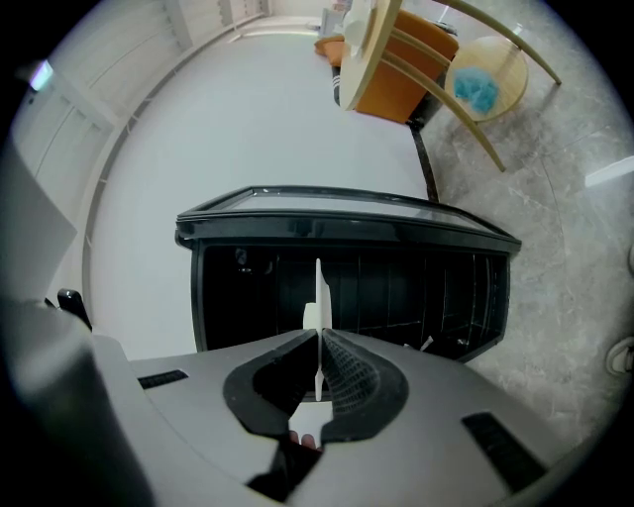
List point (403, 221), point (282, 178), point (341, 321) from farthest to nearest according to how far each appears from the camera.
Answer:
point (282, 178)
point (341, 321)
point (403, 221)

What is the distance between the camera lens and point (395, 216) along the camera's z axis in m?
0.246

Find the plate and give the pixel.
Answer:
(320,318)

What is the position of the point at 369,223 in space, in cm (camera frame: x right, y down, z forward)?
(8.5, -5.3, 24.1)

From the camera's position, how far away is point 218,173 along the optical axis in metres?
0.664

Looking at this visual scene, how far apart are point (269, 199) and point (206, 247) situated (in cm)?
28.9

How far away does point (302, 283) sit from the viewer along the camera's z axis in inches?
23.73

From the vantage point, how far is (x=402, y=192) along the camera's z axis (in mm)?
748

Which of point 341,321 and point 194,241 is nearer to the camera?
point 194,241

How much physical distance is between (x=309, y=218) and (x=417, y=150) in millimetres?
1134

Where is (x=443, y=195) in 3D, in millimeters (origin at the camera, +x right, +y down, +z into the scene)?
(784, -373, 747)

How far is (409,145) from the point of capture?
0.799 m

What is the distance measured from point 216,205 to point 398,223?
40.9 cm

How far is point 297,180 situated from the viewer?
27.56 inches

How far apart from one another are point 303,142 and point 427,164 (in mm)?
839

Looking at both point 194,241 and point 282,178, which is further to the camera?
point 282,178

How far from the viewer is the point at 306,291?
1.971 feet

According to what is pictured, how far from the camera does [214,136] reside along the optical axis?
0.679m
